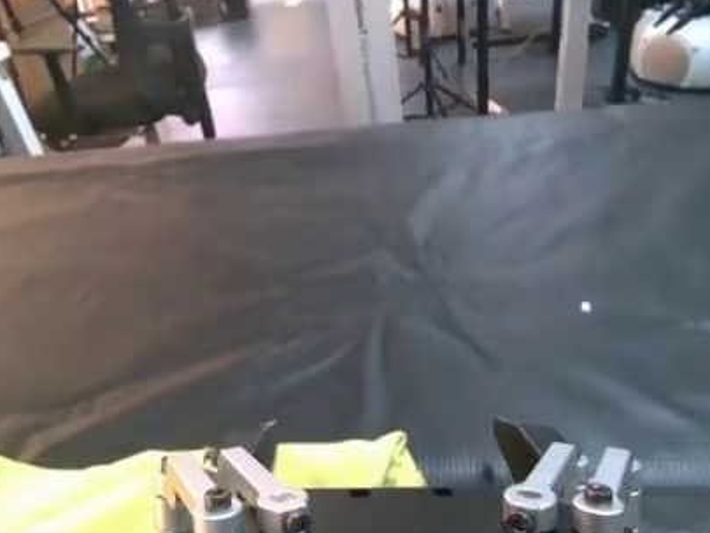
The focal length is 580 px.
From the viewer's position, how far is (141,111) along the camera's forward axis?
1.857 metres

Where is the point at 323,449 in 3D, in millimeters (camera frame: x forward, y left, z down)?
(249, 14, 80)

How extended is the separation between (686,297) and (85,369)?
1.073 feet

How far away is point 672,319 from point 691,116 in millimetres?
258

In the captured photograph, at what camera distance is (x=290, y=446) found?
9.95 inches

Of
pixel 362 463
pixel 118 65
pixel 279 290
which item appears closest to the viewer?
pixel 362 463

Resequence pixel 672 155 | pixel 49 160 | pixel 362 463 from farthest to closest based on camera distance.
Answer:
pixel 49 160, pixel 672 155, pixel 362 463

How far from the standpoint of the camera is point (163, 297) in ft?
1.182

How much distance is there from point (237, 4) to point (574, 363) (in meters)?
5.014

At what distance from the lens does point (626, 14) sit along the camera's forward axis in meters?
1.986

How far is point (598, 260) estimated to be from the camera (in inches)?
13.23

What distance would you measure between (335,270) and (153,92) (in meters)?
1.710

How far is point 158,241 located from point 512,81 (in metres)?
2.693

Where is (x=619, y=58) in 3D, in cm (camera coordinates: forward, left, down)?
(206.7, -93.9, -73.5)

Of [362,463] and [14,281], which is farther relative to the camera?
[14,281]

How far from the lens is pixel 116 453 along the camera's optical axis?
0.266 meters

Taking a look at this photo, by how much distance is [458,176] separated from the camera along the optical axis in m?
0.437

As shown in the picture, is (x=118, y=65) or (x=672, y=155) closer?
(x=672, y=155)

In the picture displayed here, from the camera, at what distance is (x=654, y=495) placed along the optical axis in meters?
0.216

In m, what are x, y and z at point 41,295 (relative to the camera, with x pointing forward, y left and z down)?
(0.381, 0.208, 0.019)

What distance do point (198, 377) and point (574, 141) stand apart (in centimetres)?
33.9

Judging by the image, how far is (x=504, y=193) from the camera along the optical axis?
1.341ft

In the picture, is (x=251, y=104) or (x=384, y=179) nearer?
(x=384, y=179)
